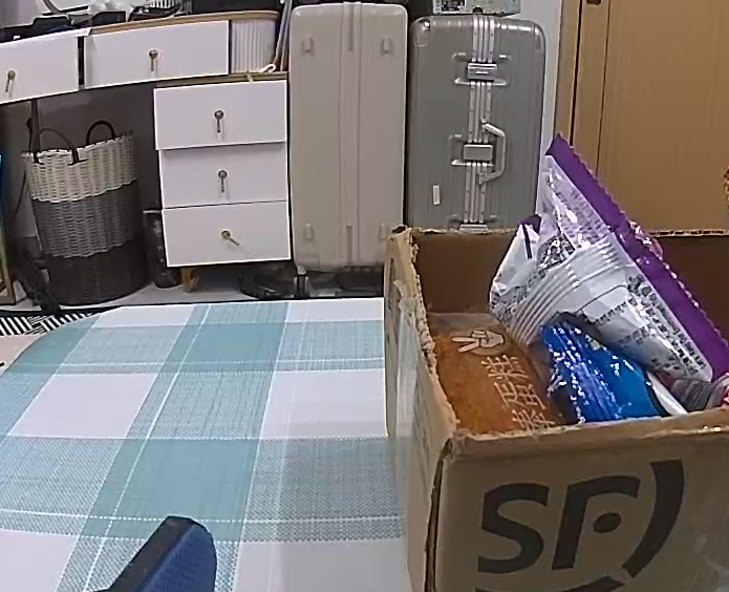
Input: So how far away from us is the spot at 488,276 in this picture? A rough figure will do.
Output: 28 cm
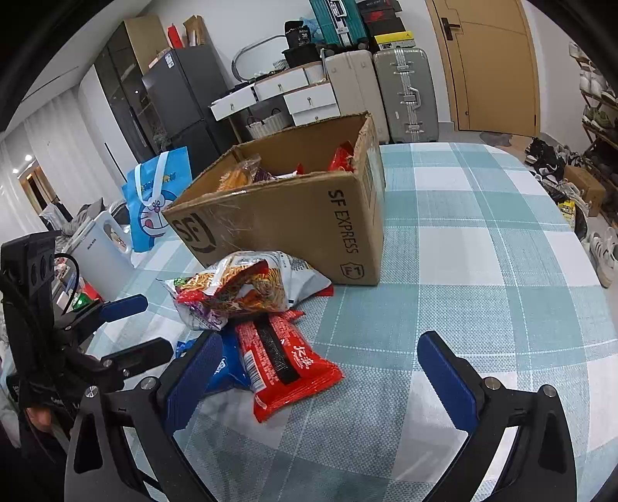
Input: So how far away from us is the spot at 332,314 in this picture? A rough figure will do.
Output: 19 cm
